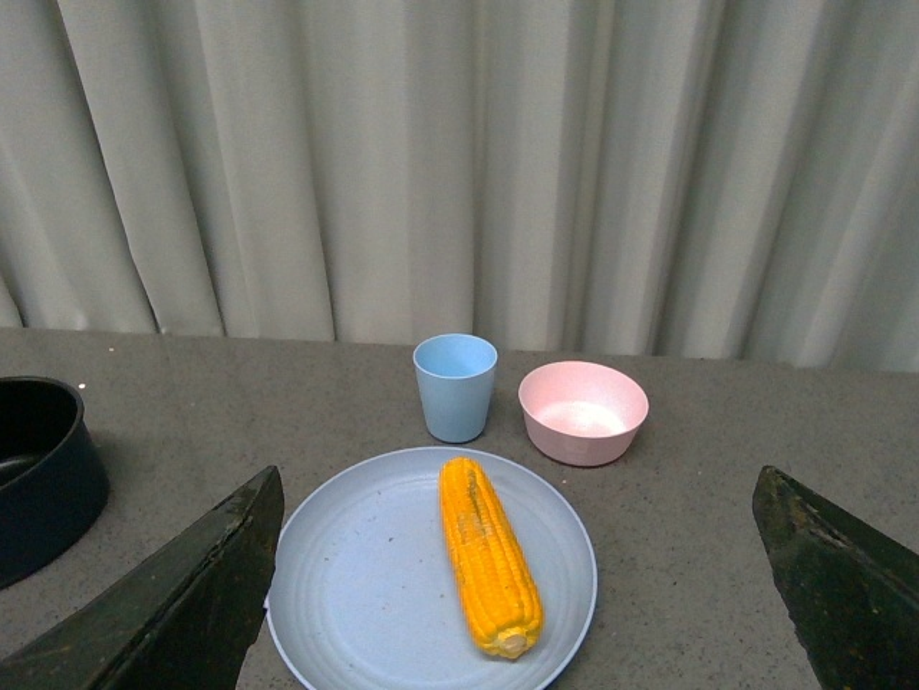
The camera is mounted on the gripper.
> Can you confirm whether the corn is narrower than 1 inch? True or false?
False
> Looking through the camera, how would the corn located at [498, 595] have to move, left/right, up/down and forward/back, to end up at the plate located at [365, 614]?
Left 3.5 inches, down 1.2 inches and forward 1.7 inches
